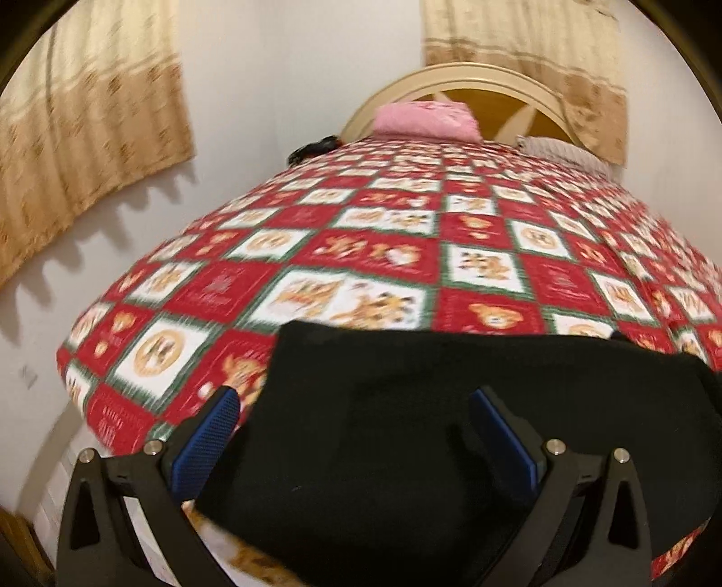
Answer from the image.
**Question:** What's the depth of the spot at (471, 227) in this frame? Give it in cm.
**Answer:** 32.6

**Question:** How far away does the spot at (178, 137) sit from the point where this was shot? Give it in cm.
**Answer:** 90.9

**Question:** What is the true 3D distance from the black pants at (406, 428) to the pink pillow at (427, 120)? Give it in cm.
**Answer:** 145.5

**Question:** Distance of the pink pillow at (427, 120) from the lens? Give it in cm.
**Answer:** 111.6

**Question:** Which is at a greater distance from the camera, the black pants at (406, 428) or the spot at (398, 363)?
**Answer:** spot at (398, 363)

**Question:** ok so the spot at (242, 236) and the spot at (275, 200), which one is further away from the camera in this shot
**Answer:** spot at (275, 200)

**Question:** The spot at (219, 323) further away than the spot at (479, 237)? Reply YES or NO.
**Answer:** NO.

